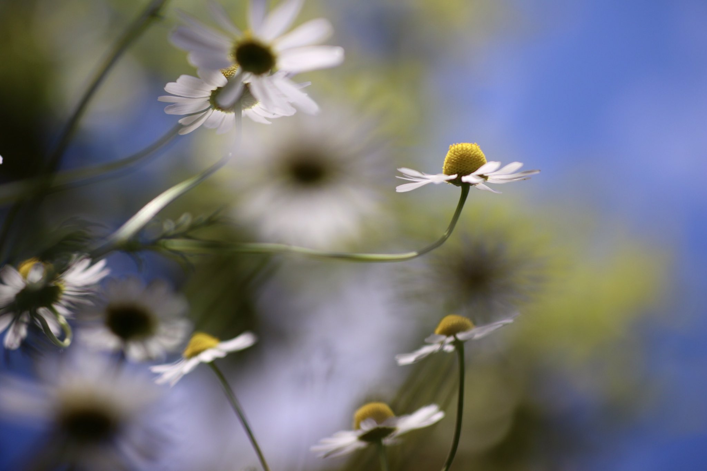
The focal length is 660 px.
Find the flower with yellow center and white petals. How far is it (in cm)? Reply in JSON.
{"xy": [207, 104], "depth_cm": 10.8}
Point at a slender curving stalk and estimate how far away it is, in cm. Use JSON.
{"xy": [305, 250], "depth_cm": 10.2}
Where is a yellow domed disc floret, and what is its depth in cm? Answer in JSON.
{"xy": [463, 159], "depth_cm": 12.5}
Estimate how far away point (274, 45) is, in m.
0.096
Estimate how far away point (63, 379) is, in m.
0.140
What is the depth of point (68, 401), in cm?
14.3
